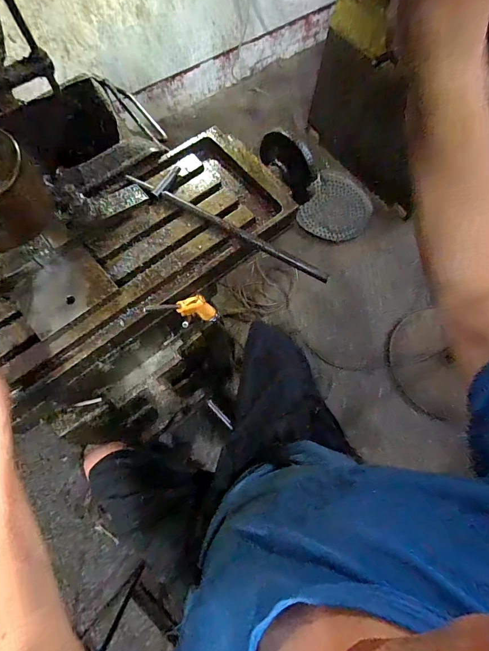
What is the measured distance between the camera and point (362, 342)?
1566 millimetres

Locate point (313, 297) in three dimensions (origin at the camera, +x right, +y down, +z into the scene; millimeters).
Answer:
(335, -138, 1646)

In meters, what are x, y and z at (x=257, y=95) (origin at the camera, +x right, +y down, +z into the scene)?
(0.076, -1.319, 1.939)

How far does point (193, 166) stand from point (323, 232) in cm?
115.1

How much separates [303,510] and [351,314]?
52.38 inches

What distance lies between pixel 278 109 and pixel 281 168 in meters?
1.572

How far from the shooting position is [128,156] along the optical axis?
23.12 inches

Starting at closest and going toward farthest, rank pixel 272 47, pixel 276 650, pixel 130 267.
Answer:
1. pixel 276 650
2. pixel 130 267
3. pixel 272 47

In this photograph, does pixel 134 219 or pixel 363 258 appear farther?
pixel 363 258

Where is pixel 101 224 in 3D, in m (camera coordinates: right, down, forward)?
(-0.222, -0.157, 0.527)

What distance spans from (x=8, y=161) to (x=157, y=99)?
5.427ft

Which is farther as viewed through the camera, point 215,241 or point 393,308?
point 393,308

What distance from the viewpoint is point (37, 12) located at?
3.837ft

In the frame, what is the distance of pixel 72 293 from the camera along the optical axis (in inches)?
19.91

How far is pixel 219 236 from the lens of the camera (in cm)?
56.6

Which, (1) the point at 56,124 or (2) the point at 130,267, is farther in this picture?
(1) the point at 56,124

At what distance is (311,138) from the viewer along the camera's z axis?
177.7 cm

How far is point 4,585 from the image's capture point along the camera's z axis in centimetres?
31.7

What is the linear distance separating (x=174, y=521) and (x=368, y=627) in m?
0.484

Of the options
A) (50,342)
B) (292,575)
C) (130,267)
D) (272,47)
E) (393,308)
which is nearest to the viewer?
(292,575)

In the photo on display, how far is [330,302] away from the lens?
5.281ft

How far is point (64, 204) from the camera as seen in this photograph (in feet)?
1.622

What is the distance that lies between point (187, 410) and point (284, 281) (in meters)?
0.938
